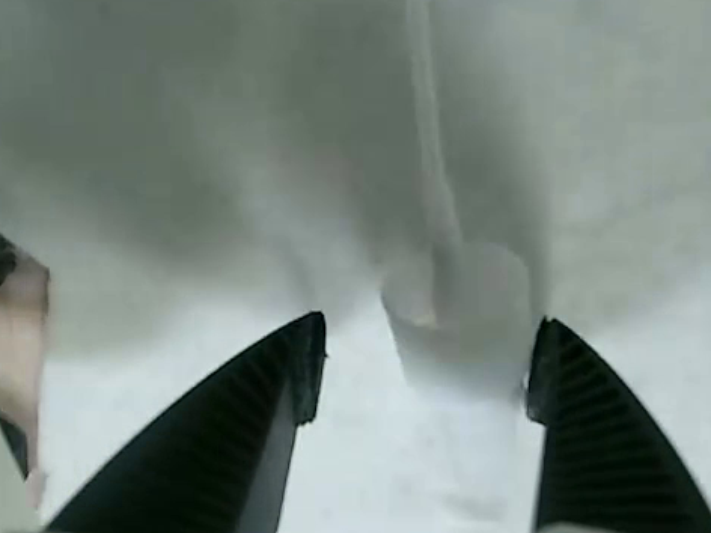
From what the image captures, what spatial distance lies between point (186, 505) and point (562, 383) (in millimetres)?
61

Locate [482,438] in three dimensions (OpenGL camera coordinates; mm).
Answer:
(28, -38, -151)

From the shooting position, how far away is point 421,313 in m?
0.134

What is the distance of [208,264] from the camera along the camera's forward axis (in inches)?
5.23

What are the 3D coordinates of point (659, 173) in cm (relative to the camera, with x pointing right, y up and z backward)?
(5.4, 1.7, -12.2)

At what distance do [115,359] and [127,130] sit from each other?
5.1 cm

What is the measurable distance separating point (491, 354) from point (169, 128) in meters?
0.075

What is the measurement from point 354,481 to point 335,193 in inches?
2.72

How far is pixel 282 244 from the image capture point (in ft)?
0.425

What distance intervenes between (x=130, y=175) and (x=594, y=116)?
83mm

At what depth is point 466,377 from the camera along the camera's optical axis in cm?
13.9

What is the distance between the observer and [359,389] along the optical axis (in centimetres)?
14.3

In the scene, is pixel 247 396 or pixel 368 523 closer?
pixel 247 396

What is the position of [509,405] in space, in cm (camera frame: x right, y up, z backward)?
(3.3, -3.0, -14.5)

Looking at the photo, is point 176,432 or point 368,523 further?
point 368,523

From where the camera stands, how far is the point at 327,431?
5.84 inches

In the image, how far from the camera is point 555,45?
111 millimetres

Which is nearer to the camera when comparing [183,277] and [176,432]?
[176,432]

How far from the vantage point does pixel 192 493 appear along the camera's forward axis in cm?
9.1

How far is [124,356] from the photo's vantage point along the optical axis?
145mm
